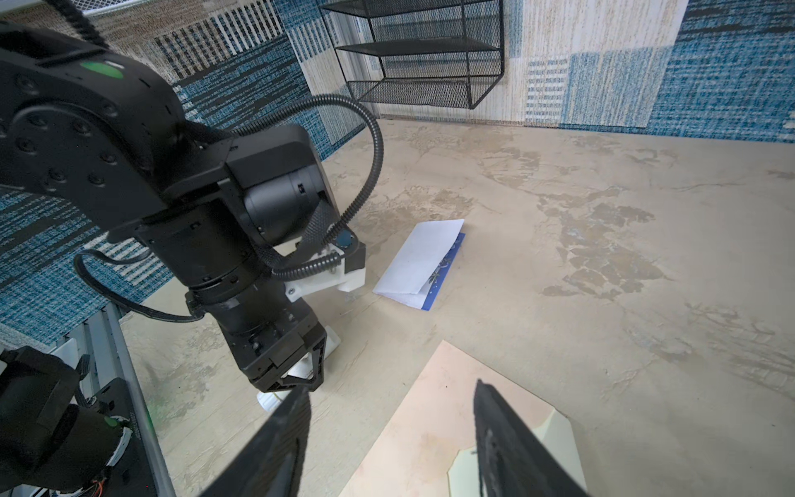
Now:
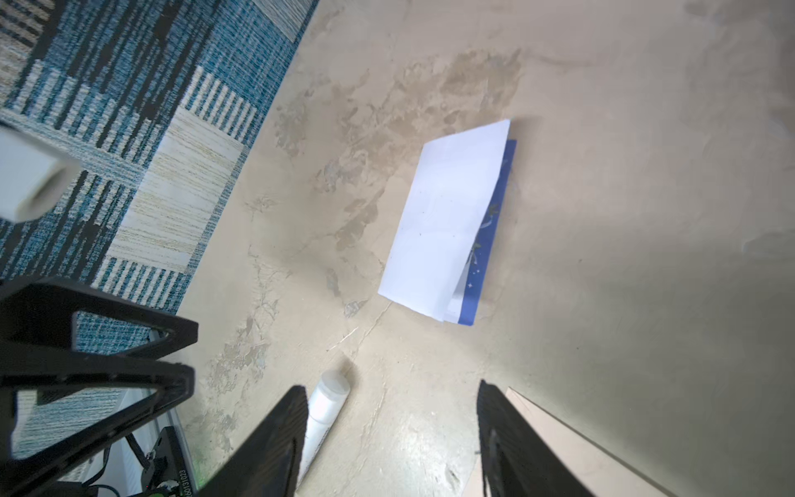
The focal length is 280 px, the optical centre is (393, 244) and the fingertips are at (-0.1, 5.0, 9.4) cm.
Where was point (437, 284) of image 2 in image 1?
[409, 287]
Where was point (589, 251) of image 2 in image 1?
[490, 284]
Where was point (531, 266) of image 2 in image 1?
[463, 287]
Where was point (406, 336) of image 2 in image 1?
[386, 315]
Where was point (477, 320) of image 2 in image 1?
[432, 308]
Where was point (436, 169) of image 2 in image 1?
[421, 235]
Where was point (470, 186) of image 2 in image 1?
[440, 244]
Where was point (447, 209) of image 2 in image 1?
[426, 252]
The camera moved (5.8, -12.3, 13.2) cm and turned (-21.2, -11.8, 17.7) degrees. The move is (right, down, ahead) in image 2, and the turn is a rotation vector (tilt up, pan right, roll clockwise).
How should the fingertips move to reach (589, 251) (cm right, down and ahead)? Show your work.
Same point in image 1: (490, 284)
Lens distortion: small
Corrected for the turn = (490, 284) rotated by (21.2, 11.8, -17.7) degrees = (557, 132)
Parallax in y = 132 − 251 = -119 px
Pixels from centre = 132 − 244 = -112 px
Depth = (focal length × move down − pixels from centre × move ahead) / parallax = (280 × (-12.3) − (-112) × 13.2) / (-119) = (-3444 − (-1478.4)) / (-119) = -1965.6 / (-119) = 16.5 cm
Right of the camera = (x − centre x) × depth / focal length = (589 − 393) × 16.5 / 280 = 11.6 cm
Down from the camera = (y − centre y) × depth / focal length = (251 − 244) × 16.5 / 280 = 0.4 cm
Offset = (right, down, depth) − fingertips = (11.6, 0.4, 16.5) − (-0.1, 5.0, 9.4) = (11.7, -4.6, 7.1) cm
Is that point where the fingertips would close? no
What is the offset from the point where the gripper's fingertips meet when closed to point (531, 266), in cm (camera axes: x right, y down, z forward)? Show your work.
Same point in image 1: (463, 287)
Lens distortion: small
Corrected for the turn = (463, 287) rotated by (21.2, 11.8, -17.7) degrees = (525, 147)
Parallax in y = 147 − 266 = -119 px
Pixels from centre = 147 − 244 = -97 px
Depth = (focal length × move down − pixels from centre × move ahead) / parallax = (280 × (-12.3) − (-97) × 13.2) / (-119) = (-3444 − (-1280.4)) / (-119) = -2163.6 / (-119) = 18.2 cm
Right of the camera = (x − centre x) × depth / focal length = (531 − 393) × 18.2 / 280 = 9.0 cm
Down from the camera = (y − centre y) × depth / focal length = (266 − 244) × 18.2 / 280 = 1.4 cm
Offset = (right, down, depth) − fingertips = (9.0, 1.4, 18.2) − (-0.1, 5.0, 9.4) = (9.1, -3.6, 8.8) cm
Is that point where the fingertips would close? no
